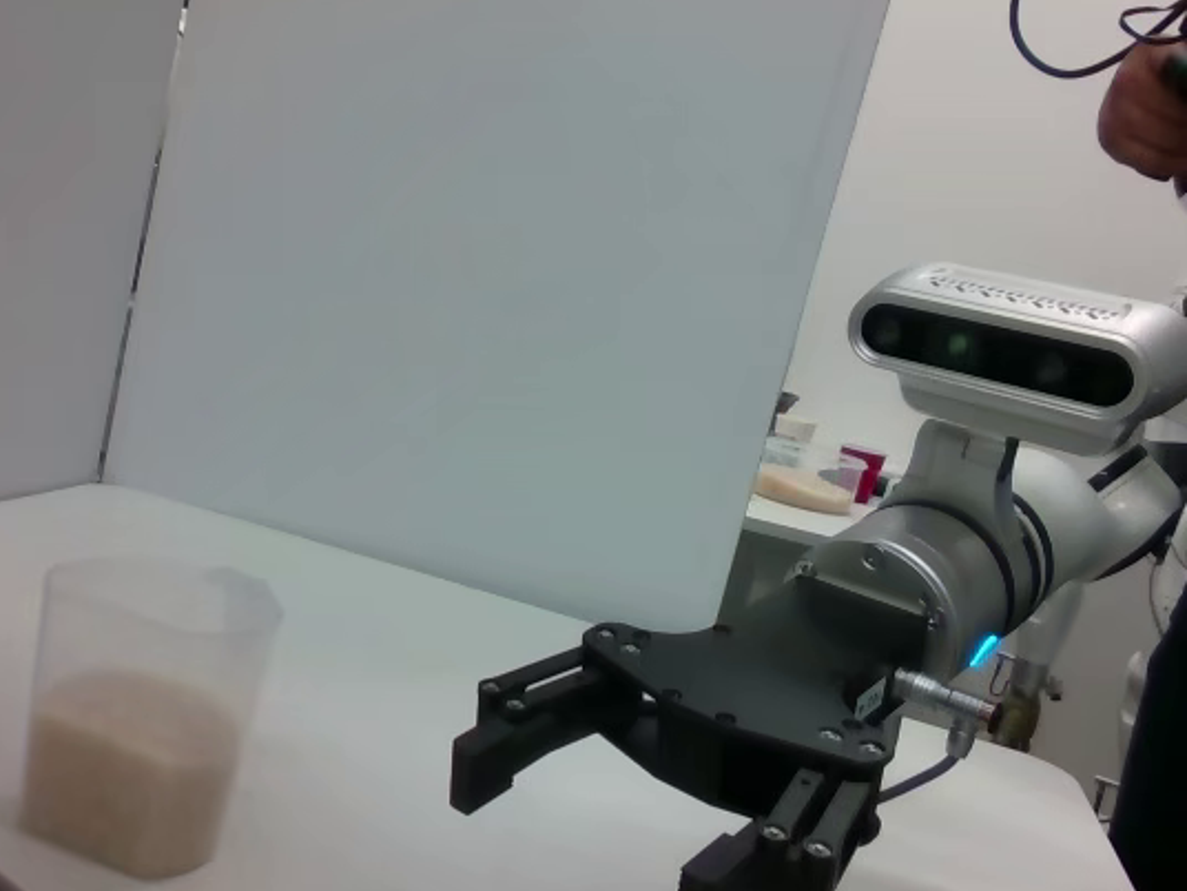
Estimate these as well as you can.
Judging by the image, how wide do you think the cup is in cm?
~6.2 centimetres
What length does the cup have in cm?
~9.2 centimetres
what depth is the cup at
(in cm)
~37.4 centimetres
